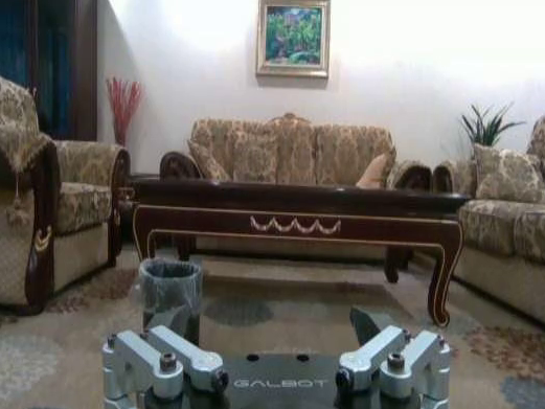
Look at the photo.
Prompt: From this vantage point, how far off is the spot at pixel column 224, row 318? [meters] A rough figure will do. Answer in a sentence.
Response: From the viewpoint of this photo, the spot at pixel column 224, row 318 is 1.64 m away.

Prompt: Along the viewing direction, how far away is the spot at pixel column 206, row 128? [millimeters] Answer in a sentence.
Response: The estimated depth of the spot at pixel column 206, row 128 from the camera is 3329 mm.

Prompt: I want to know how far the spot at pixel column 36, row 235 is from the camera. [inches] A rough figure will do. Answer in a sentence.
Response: Seen from the camera, the spot at pixel column 36, row 235 lies at a depth of 59 in.

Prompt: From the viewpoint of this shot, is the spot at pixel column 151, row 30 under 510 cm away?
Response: yep

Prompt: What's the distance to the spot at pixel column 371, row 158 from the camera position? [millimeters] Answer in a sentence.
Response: In this image, the depth of the spot at pixel column 371, row 158 is roughly 3299 mm.

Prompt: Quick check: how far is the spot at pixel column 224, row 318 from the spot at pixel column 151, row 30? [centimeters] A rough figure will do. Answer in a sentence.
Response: The spot at pixel column 224, row 318 and the spot at pixel column 151, row 30 are 286 cm apart.

